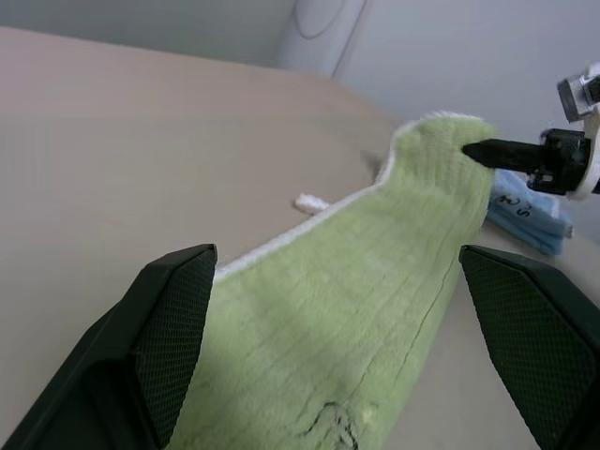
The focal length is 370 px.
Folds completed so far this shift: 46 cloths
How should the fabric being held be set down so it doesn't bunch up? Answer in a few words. Lower it slowly, keeping it spread flat.
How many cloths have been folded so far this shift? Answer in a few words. 46 cloths
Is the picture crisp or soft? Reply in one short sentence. The picture is rather soft, with little fine detail.
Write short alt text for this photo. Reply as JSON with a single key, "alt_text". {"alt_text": "A robot gripper lifts one end of a light green cloth with white edging above a plain tabletop."}
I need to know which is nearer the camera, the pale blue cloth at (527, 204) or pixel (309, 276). pixel (309, 276)
